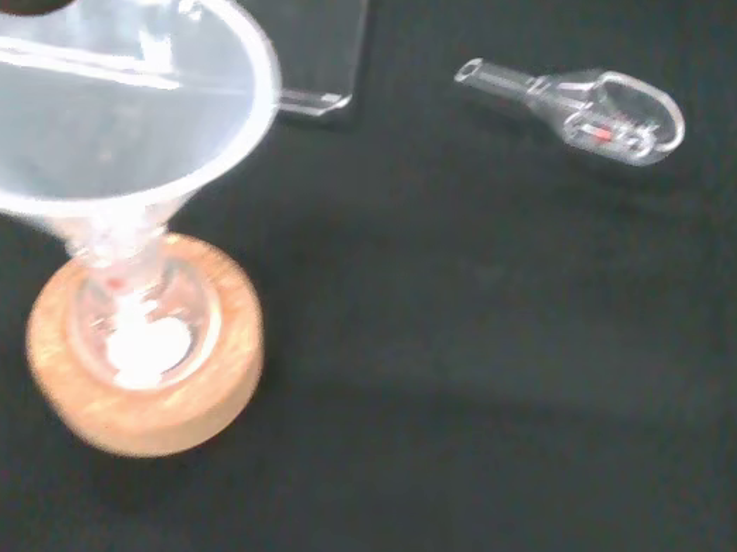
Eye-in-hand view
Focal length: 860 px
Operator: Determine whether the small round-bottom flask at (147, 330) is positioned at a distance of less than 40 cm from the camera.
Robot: Yes
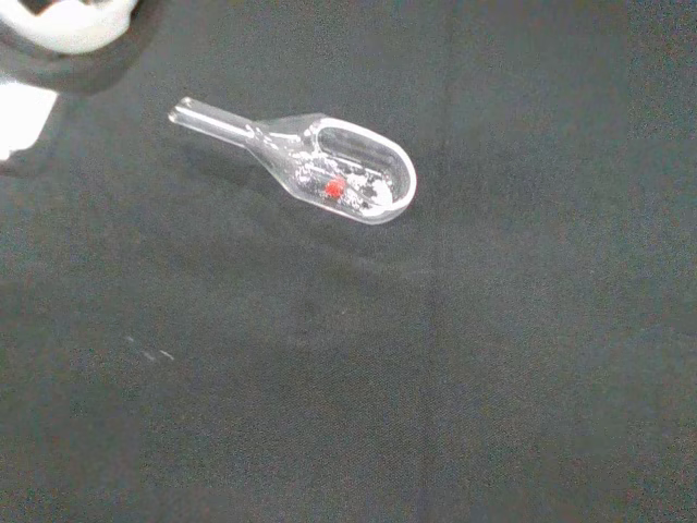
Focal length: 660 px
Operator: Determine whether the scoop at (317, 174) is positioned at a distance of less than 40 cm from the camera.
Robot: Yes
